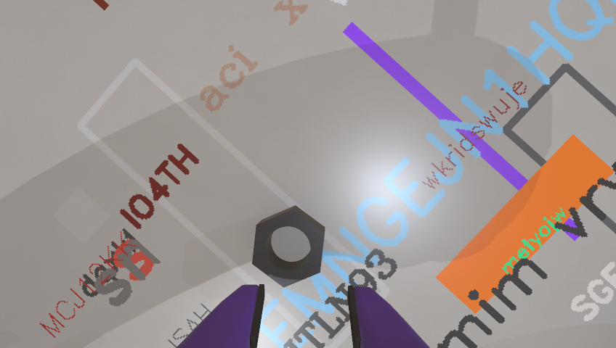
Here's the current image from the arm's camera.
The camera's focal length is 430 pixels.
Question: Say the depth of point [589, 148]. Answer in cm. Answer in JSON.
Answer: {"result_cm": 16.5}

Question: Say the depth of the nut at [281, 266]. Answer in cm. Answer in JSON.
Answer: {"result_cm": 16.3}

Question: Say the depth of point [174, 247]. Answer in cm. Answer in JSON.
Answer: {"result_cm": 17.5}

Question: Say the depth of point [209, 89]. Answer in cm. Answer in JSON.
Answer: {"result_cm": 17.2}

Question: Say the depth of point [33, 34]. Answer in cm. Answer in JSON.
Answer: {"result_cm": 17.5}

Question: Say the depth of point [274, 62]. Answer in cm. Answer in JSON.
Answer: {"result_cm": 17.0}

